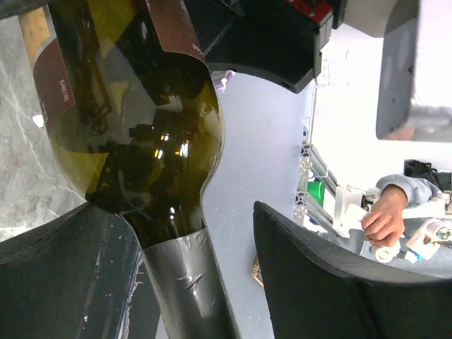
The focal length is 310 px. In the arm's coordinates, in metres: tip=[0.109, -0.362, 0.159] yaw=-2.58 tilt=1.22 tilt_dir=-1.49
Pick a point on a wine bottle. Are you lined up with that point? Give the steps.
Wine bottle: pixel (133, 116)
Where the gripper would land if lowered vertically: (38, 202)
Gap right in the picture ≈ -0.046 m, ignoring height (the point only appears right of the landing spot because of the viewpoint)
Gap up in the picture ≈ 0.032 m
Picture right, in the arm's axes = (cos(yaw), sin(yaw)) = (cos(-2.58), sin(-2.58)) = (-0.846, -0.533)
Picture up, in the arm's axes = (-sin(yaw), cos(yaw)) = (0.533, -0.846)
Move = gap right * picture right + gap up * picture up = -0.046 * (-0.846, -0.533) + 0.032 * (0.533, -0.846) = (0.056, -0.003) m
Target = tip + move = (0.109, -0.362) + (0.056, -0.003) = (0.165, -0.365) m
Distance to move = sqrt(0.056^2 + (-0.003)^2) = 0.056 m
Lined up (within 0.02 m)? 0.056 >= 0.02, so no
